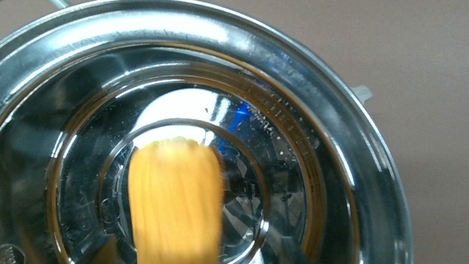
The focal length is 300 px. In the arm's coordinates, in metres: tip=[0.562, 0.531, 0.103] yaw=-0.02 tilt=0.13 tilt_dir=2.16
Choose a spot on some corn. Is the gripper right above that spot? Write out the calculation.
Corn: at (176, 222)
Where the gripper would land: (201, 243)
Error right in the image ≈ -0.013 m
Error up in the image ≈ 0.013 m
Image right, in the arm's axes = (cos(yaw), sin(yaw)) = (cos(-0.02), sin(-0.02)) = (1.000, -0.020)
Image up, in the arm's axes = (-sin(yaw), cos(yaw)) = (0.020, 1.000)
Move = error right × image right + error up × image up = -0.013 × (1.000, -0.020) + 0.013 × (0.020, 1.000) = (-0.013, 0.013) m
Goal = tip + move = (0.562, 0.531) + (-0.013, 0.013) = (0.549, 0.544) m
Distance to move = √((-0.013)² + 0.013²) = 0.018 m
Lined up (within 0.02 m)? 0.018 < 0.02, so yes
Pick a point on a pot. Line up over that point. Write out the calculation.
Pot: at (344, 142)
Where the gripper would land: (201, 243)
Error right in the image ≈ 0.070 m
Error up in the image ≈ 0.055 m
Image right, in the arm's axes = (cos(yaw), sin(yaw)) = (cos(-0.02), sin(-0.02)) = (1.000, -0.020)
Image up, in the arm's axes = (-sin(yaw), cos(yaw)) = (0.020, 1.000)
Move = error right × image right + error up × image up = 0.070 × (1.000, -0.020) + 0.055 × (0.020, 1.000) = (0.071, 0.054) m
Goal = tip + move = (0.562, 0.531) + (0.071, 0.054) = (0.633, 0.585) m
Distance to move = √(0.071² + 0.054²) = 0.089 m
Lined up already (within 0.02 m)? 0.089 ≥ 0.02, so no
